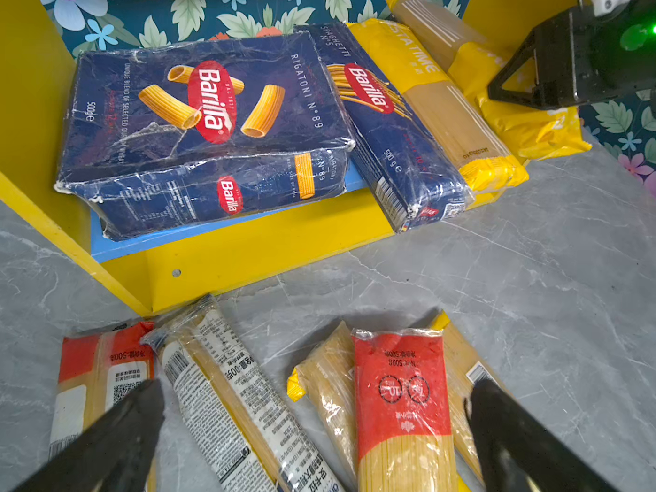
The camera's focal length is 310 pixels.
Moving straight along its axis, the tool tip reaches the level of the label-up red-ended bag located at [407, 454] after 9.1 centimetres.
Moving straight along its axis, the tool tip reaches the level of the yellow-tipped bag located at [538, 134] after 23.0 centimetres.
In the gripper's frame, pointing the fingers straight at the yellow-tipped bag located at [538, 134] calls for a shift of 20.9 centimetres to the right and 2.2 centimetres up.
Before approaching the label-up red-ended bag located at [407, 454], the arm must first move 7.7 centimetres to the right and 19.8 centimetres down.
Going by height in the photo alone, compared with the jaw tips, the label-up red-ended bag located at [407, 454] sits lower.
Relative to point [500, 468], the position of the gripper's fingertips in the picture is higher.
